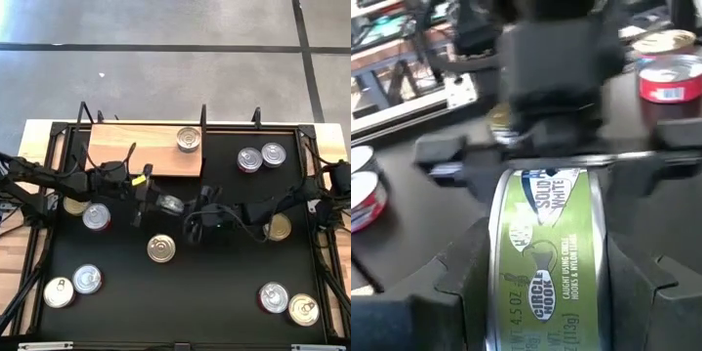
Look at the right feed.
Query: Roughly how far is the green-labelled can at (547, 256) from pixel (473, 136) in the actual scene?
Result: 16.7 inches
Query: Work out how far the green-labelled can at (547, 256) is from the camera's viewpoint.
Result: 3.3 inches
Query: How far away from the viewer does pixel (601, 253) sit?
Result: 3.3 inches
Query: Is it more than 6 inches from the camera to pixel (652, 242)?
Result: Yes
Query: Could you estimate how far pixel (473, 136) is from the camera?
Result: 19.4 inches
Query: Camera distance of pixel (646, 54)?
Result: 19.0 inches
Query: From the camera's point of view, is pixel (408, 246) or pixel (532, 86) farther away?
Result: Pixel (408, 246)
